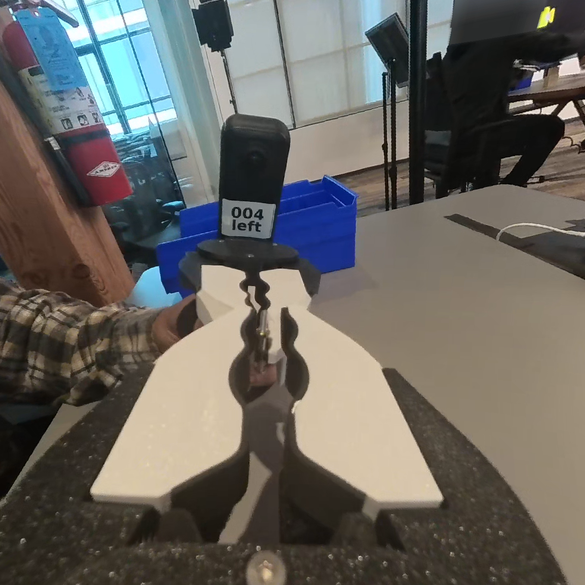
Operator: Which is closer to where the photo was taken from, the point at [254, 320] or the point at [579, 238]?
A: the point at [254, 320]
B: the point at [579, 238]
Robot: A: the point at [254, 320]
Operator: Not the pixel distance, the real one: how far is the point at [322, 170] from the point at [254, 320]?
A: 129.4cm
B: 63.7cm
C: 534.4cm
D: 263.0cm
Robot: C: 534.4cm
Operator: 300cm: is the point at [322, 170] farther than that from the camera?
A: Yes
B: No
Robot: A: Yes
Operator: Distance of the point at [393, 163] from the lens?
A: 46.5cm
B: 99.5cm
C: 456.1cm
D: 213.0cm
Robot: D: 213.0cm
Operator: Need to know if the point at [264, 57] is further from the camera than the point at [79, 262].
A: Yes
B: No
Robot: A: Yes
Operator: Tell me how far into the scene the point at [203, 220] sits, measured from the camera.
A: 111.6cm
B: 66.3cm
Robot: B: 66.3cm
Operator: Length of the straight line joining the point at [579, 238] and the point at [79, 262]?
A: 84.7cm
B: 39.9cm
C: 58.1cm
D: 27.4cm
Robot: A: 84.7cm
